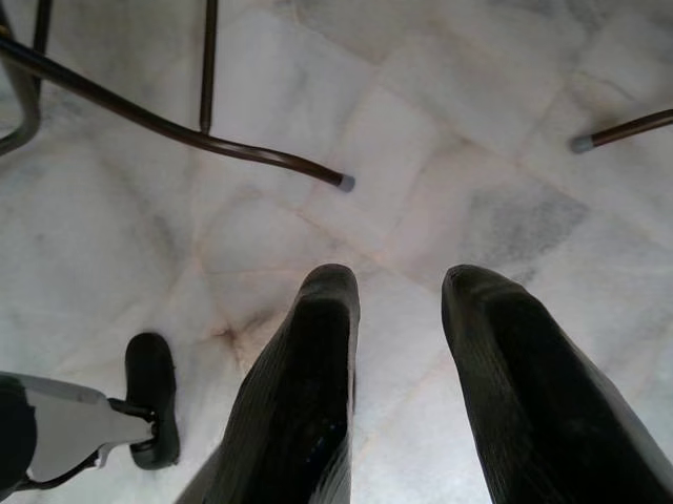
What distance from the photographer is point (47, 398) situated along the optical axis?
36.9 centimetres

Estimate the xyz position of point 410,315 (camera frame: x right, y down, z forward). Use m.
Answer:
(0.112, 0.105, 0.659)

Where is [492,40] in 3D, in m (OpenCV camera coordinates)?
(0.285, -0.384, 0.781)

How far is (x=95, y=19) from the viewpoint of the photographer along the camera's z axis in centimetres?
86.3

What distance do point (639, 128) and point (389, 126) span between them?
0.375 m

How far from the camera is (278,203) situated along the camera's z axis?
70.5cm

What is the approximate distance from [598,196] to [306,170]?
469 millimetres

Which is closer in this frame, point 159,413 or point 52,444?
point 52,444

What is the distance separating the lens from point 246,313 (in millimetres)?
673

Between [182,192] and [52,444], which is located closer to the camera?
[52,444]

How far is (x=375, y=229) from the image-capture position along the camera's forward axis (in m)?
0.687

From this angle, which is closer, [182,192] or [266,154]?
[266,154]

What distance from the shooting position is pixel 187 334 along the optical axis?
0.672 metres

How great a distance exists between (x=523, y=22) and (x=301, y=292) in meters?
0.915

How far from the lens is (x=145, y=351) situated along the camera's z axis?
2.111 ft

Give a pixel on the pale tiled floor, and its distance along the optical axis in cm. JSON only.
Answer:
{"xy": [442, 138], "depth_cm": 71.4}

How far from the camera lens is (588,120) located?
2.349 feet

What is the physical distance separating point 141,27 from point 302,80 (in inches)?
14.69
